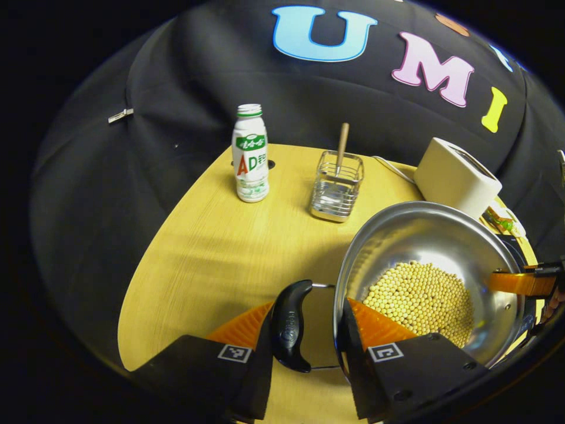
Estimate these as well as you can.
Comparing how far the steel pot at (433, 229) and the milk bottle at (251, 154) are from the camera, the farther is the milk bottle.
The distance from the milk bottle at (251, 154) to the steel pot at (433, 229) is 0.28 m.
The z-distance from the camera to the point at (202, 139) is 0.55 m.
The real-world distance between the point at (202, 139) and the point at (199, 139) is approximately 0.01 m.
The camera's distance to the point at (199, 139) comes out to 0.55 m.
